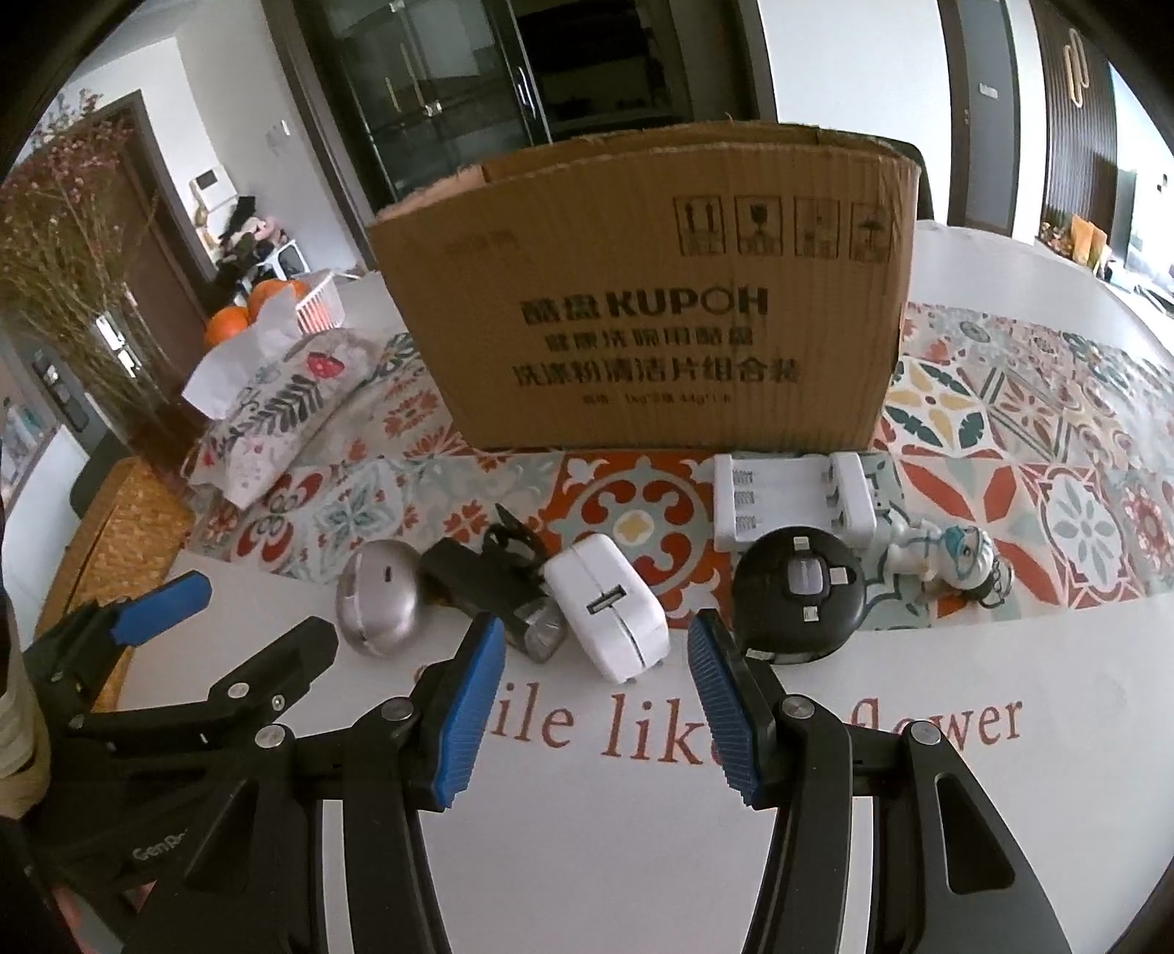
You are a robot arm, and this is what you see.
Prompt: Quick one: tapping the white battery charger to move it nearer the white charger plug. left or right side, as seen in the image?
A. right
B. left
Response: A. right

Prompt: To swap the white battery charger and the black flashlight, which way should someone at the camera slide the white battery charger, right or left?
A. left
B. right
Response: A. left

